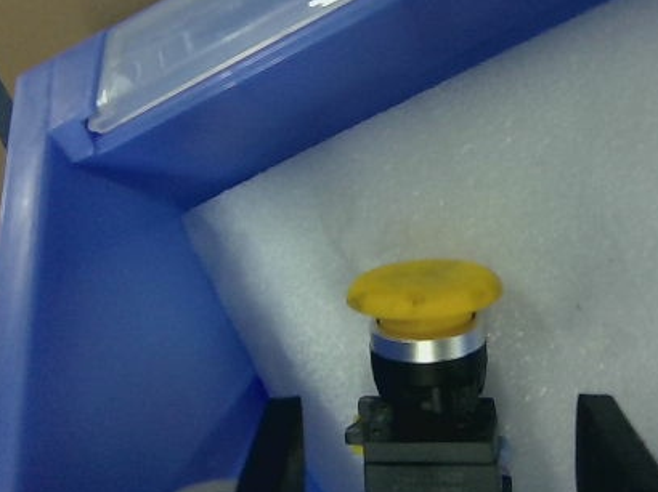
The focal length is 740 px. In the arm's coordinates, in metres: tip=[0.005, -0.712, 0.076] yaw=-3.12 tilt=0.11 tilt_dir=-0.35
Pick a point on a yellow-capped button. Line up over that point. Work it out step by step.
Yellow-capped button: at (422, 329)
Going straight down, the gripper lands at: (438, 399)
Error right in the image ≈ -0.004 m
Error up in the image ≈ 0.016 m
Image right, in the arm's axes = (cos(yaw), sin(yaw)) = (cos(-3.12), sin(-3.12)) = (-1.000, -0.022)
Image up, in the arm's axes = (-sin(yaw), cos(yaw)) = (0.022, -1.000)
Move = error right × image right + error up × image up = -0.004 × (-1.000, -0.022) + 0.016 × (0.022, -1.000) = (0.004, -0.016) m
New position = tip + move = (0.005, -0.712) + (0.004, -0.016) = (0.009, -0.728) m
Distance to move = √(0.004² + (-0.016)²) = 0.016 m
Lined up before the move (within 0.02 m)? 0.016 < 0.02, so yes
